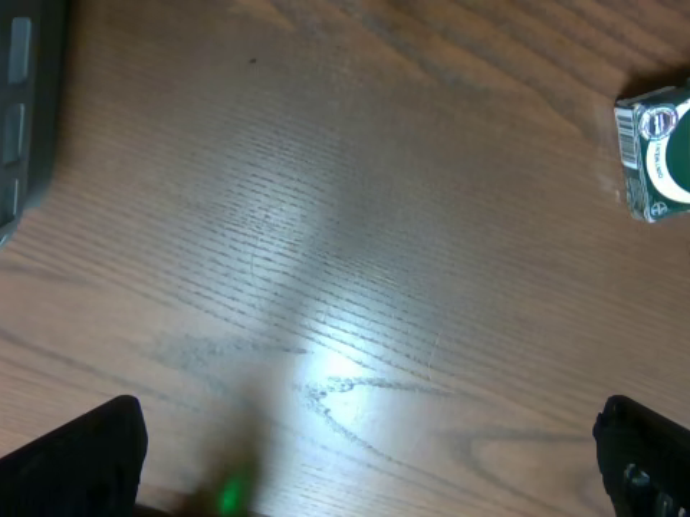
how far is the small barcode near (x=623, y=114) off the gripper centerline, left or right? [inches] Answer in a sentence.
Relative to the jaws, the side-to-side position of the small barcode near (x=623, y=114) is 5.2 inches to the right.
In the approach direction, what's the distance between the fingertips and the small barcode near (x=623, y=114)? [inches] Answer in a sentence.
In the gripper's forward direction, the gap from the tips to the small barcode near (x=623, y=114) measures 6.8 inches.
